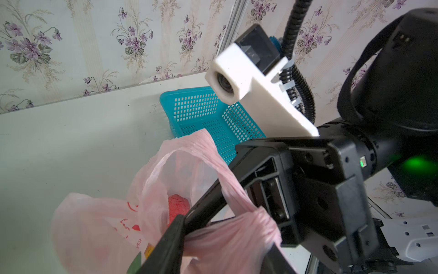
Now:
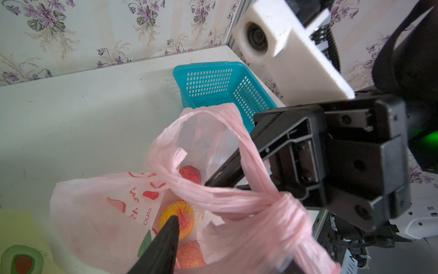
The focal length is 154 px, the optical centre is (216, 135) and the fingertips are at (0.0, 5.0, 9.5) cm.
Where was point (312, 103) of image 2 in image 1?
[282, 138]
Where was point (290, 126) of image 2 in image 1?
[257, 164]
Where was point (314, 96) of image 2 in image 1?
[284, 130]
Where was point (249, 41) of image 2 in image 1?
[220, 84]
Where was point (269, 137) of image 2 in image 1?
[242, 171]
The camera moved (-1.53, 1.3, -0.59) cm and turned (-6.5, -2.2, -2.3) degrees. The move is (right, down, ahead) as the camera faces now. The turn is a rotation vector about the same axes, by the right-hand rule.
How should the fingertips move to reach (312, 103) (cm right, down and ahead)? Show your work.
Match in image 1: (282, 138)
Lens distortion: small, but non-square pixels can throw off triangulation
Estimated depth: about 12.0 cm
Right of the camera: about 7.5 cm
Down from the camera: about -2.3 cm
From the fingertips = (right, down, depth) - fingertips = (7.5, -2.3, 12.0) - (0.0, 5.0, 9.5) = (7.5, -7.3, 2.5) cm
Would the fingertips close on that exact spot? no
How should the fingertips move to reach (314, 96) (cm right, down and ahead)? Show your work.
Match in image 1: (284, 130)
Lens distortion: small, but non-square pixels can throw off triangulation
Estimated depth: about 11.4 cm
Right of the camera: about 7.3 cm
Down from the camera: about -2.7 cm
From the fingertips = (right, down, depth) - fingertips = (7.3, -2.7, 11.4) - (0.0, 5.0, 9.5) = (7.3, -7.7, 1.9) cm
Would the fingertips close on that exact spot? no
